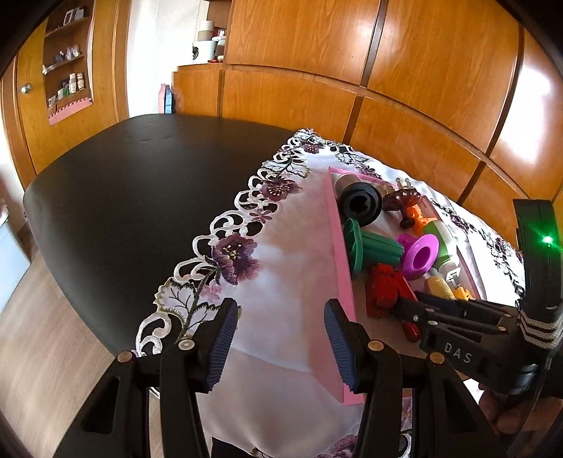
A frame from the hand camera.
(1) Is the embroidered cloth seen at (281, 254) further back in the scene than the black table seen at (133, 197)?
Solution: no
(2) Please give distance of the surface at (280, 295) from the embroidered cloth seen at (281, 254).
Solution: roughly 4.8cm
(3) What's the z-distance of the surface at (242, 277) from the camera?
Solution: roughly 19.3cm
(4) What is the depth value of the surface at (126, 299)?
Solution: roughly 15.9cm
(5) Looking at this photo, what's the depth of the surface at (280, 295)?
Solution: roughly 18.7cm
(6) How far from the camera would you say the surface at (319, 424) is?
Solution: roughly 11.8cm
